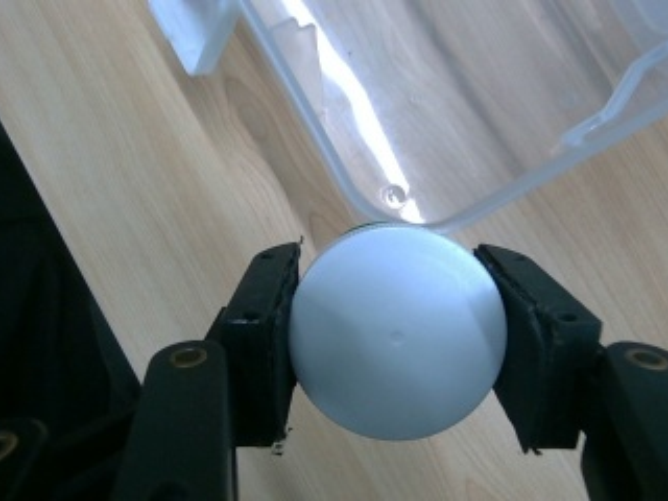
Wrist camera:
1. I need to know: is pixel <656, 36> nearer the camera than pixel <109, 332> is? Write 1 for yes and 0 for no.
1
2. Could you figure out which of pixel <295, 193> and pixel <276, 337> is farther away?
Pixel <295, 193>
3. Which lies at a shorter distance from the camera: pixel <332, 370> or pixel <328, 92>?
Pixel <332, 370>
